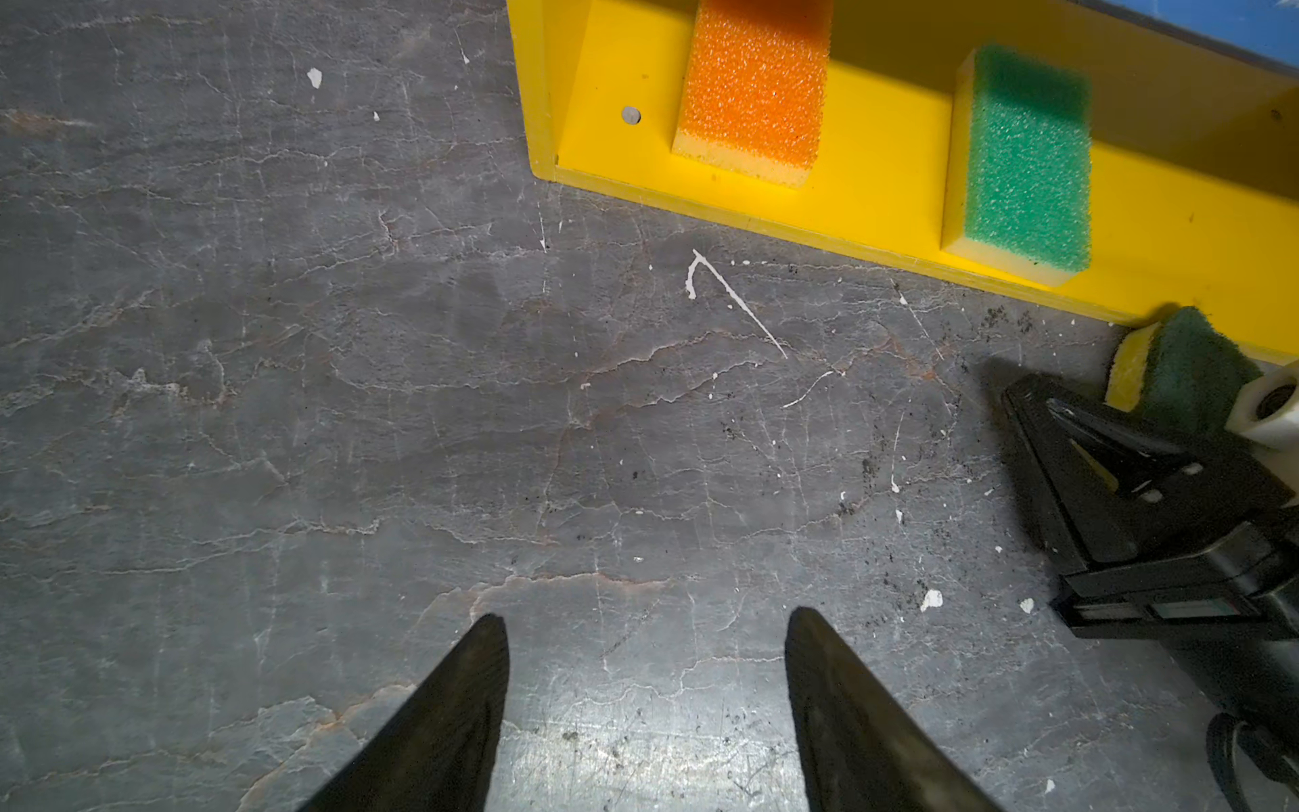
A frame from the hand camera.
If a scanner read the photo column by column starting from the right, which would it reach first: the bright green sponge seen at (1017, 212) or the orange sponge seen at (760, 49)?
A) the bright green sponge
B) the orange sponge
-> A) the bright green sponge
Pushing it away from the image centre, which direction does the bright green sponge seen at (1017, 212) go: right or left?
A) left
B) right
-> B) right
